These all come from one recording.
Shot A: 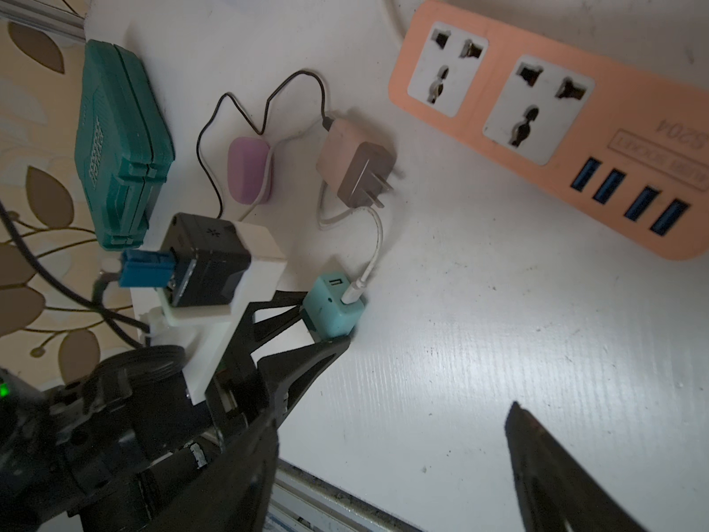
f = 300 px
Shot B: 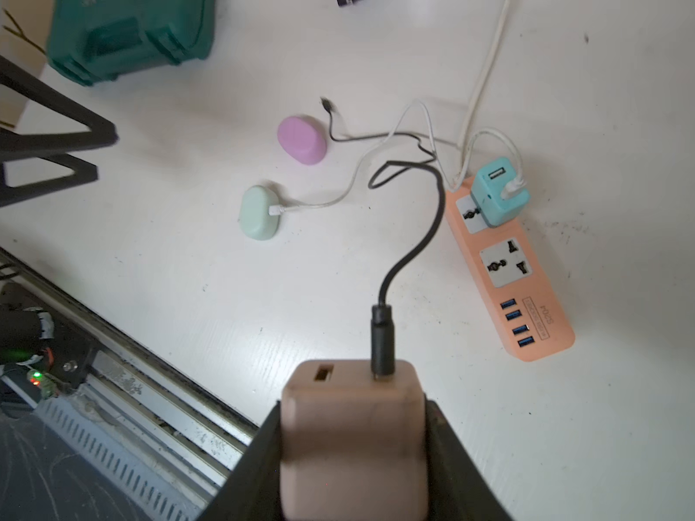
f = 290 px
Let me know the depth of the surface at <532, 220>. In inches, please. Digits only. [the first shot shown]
5.9
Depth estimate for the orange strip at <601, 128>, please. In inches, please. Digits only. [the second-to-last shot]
4.1
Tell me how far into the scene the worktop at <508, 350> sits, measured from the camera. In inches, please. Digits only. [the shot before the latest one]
6.6
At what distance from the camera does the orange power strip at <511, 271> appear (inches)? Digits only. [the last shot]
10.0
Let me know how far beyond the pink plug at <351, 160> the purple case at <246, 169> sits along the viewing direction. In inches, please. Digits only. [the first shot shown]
3.6
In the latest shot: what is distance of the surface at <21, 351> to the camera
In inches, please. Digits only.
14.7
